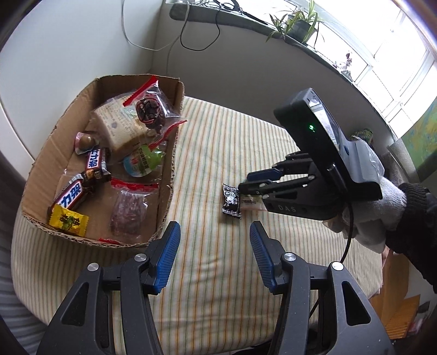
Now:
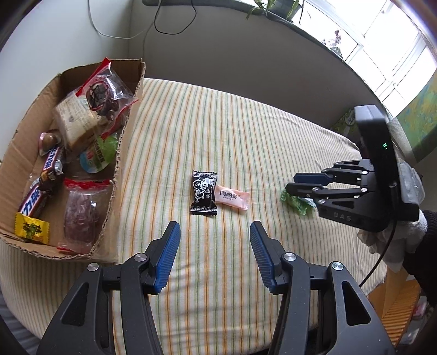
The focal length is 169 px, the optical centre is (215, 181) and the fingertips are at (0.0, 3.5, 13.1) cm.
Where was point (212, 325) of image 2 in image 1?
[231, 313]
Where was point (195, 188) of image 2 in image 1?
[224, 197]
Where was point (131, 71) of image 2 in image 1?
[169, 88]
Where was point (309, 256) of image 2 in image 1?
[313, 259]
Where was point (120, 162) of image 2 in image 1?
[173, 171]
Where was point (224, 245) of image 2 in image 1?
[245, 245]
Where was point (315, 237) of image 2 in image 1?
[322, 244]
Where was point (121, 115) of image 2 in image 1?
[170, 130]
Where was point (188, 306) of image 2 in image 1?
[213, 295]
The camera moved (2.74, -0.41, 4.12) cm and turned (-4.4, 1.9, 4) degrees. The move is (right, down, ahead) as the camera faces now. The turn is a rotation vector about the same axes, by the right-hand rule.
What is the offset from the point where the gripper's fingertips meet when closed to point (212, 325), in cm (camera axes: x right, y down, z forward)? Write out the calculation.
In image 1: (231, 313)
Lens distortion: too large to triangulate
Depth ≈ 12.3 cm
Right of the camera ≈ -0.3 cm
Down from the camera ≈ 14.4 cm
Offset = (right, down, depth) − fingertips = (-0.3, 14.4, 12.3) − (0.0, 3.5, 13.1) = (-0.3, 10.9, -0.8) cm
Would closing now pinch that exact spot? no
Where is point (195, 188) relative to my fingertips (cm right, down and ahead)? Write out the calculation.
In image 1: (224, 197)
Lens distortion: small
Without the rotation = (224, 197) rotated by (4.4, -1.9, -4) degrees = (219, 184)
Disparity in x = 219 − 195 = 24 px
Pixels from centre = 219 − 215 = 4 px
Depth = (focal length × move right − pixels from centre × move ahead) / disparity = (169 × 2.74 − 4 × 4.12) / 24 = (463.06 − 16.48) / 24 = 446.58 / 24 = 18.6 cm
Right of the camera = (x − centre x) × depth / focal length = (195 − 215) × 18.6 / 169 = -2.2 cm
Down from the camera = (y − centre y) × depth / focal length = (188 − 181) × 18.6 / 169 = 0.8 cm
Offset = (right, down, depth) − fingertips = (-2.2, 0.8, 18.6) − (0.0, 3.5, 13.1) = (-2.2, -2.7, 5.5) cm
Would closing now pinch that exact spot? no
